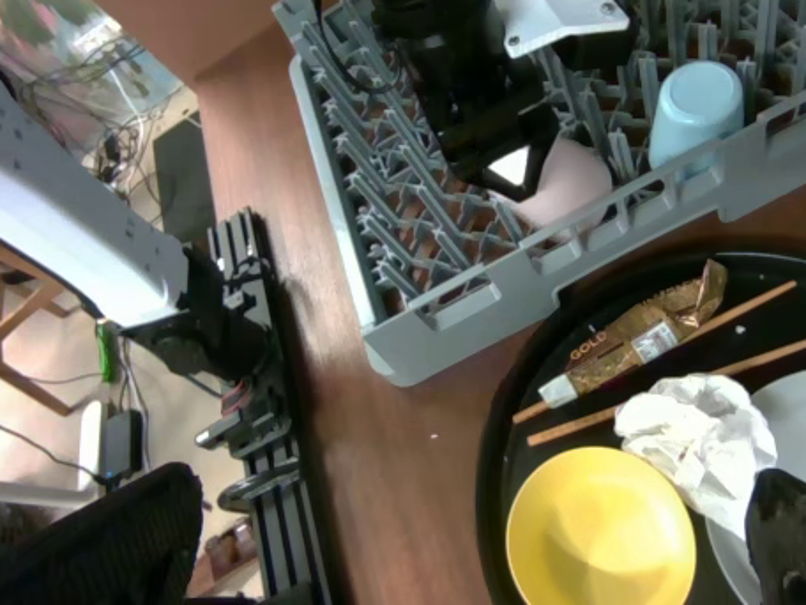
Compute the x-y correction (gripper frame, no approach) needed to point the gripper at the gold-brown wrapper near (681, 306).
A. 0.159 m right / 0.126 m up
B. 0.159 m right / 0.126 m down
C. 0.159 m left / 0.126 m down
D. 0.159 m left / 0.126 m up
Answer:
B
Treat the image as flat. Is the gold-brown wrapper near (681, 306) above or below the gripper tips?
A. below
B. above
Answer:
B
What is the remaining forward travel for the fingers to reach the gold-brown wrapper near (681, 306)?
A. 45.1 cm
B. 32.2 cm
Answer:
B
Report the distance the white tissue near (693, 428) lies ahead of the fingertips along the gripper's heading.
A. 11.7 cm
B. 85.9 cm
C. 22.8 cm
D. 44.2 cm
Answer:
C
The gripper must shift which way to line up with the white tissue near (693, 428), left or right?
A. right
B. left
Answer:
A
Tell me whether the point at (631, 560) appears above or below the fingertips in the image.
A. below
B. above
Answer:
A
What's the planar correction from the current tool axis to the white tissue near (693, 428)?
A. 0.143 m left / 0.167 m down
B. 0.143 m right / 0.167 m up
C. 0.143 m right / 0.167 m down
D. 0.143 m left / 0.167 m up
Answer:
C
